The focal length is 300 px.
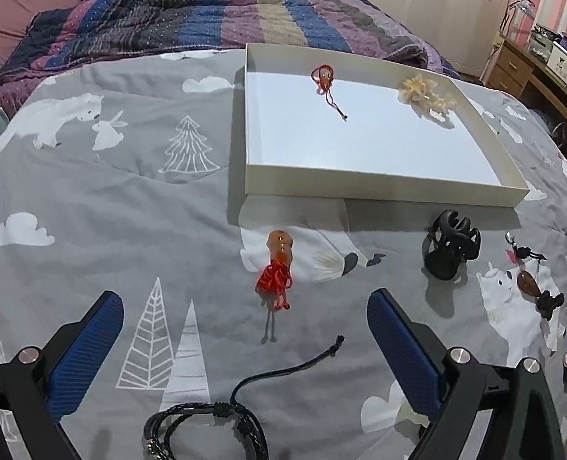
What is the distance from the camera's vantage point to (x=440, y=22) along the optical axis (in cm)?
190.9

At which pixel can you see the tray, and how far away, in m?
[383,188], 0.239 m

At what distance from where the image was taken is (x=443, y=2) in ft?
5.68

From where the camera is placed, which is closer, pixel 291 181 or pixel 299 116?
pixel 291 181

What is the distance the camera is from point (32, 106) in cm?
27.4

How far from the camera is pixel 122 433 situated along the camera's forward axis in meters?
0.13

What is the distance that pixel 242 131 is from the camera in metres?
0.28

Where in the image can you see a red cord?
[324, 78]

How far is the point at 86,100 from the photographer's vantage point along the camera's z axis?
11.29 inches

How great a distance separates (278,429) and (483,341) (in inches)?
6.84

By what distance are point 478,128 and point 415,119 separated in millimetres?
106

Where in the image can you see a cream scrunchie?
(428, 93)

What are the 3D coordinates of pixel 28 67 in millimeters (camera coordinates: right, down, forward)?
(-1035, -669, 755)

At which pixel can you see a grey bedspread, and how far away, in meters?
[98,202], 0.211 meters

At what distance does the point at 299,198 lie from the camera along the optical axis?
0.802 feet

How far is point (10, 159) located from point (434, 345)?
15.25 inches

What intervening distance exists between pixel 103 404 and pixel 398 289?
0.22m

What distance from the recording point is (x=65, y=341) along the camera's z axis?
0.07 metres

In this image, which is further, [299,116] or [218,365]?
[299,116]

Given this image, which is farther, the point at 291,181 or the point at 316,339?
the point at 291,181

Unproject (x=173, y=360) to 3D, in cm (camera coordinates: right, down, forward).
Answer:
(-6.4, 8.1, 16.1)
